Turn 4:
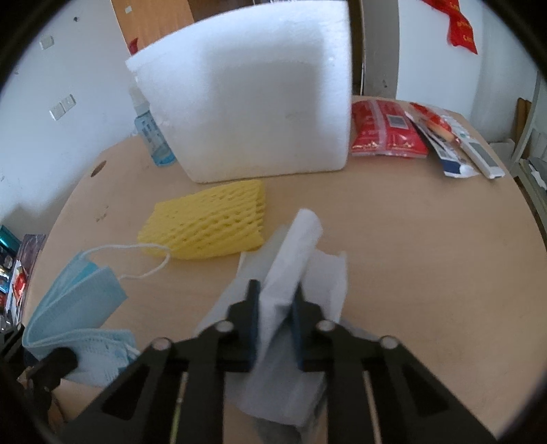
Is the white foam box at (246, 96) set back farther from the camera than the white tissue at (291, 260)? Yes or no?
Yes
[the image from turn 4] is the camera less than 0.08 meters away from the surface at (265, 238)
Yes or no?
No
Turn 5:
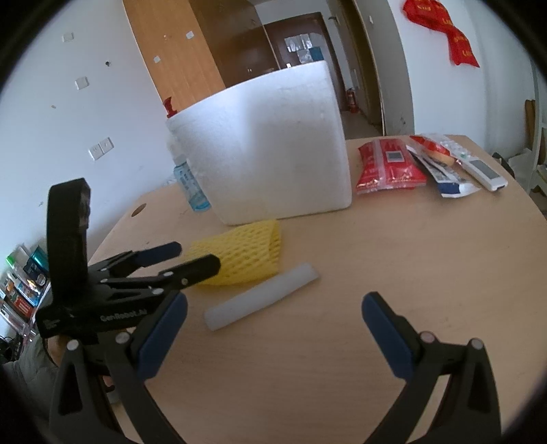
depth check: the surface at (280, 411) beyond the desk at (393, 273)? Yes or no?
No
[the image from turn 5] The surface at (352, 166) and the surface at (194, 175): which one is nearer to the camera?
The surface at (194, 175)
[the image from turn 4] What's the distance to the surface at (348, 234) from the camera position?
Roughly 0.155 meters
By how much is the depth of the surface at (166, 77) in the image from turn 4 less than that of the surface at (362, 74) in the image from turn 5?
1.804 meters
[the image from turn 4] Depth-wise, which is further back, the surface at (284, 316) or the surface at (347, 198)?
The surface at (347, 198)
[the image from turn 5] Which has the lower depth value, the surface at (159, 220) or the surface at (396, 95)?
The surface at (159, 220)
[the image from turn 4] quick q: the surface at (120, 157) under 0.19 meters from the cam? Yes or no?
No
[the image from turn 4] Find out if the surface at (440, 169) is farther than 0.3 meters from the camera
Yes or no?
No
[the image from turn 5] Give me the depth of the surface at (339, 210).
Roughly 0.229 meters
